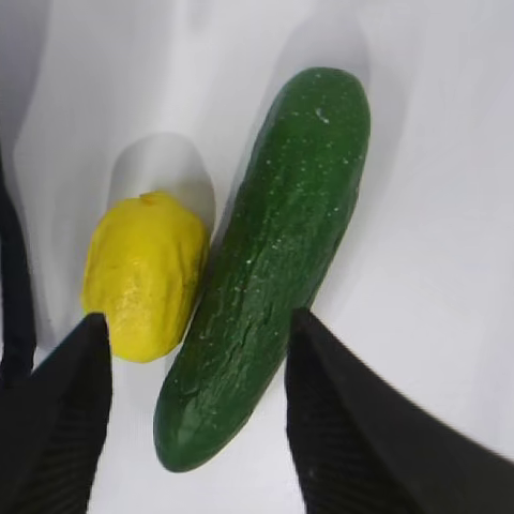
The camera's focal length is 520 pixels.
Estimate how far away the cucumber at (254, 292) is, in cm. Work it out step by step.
Real size ≈ 17.1 cm
Opposite edges: (178, 472), (348, 73)
Size in pixels = √((348 - 178)² + (472 - 73)²) = 434 px
Distance = focal length × real size / size in pixels = 520 × 17.1 / 434 = 20.5 cm
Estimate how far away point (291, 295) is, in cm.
20.1
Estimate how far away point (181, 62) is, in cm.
22.9
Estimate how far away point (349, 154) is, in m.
0.192
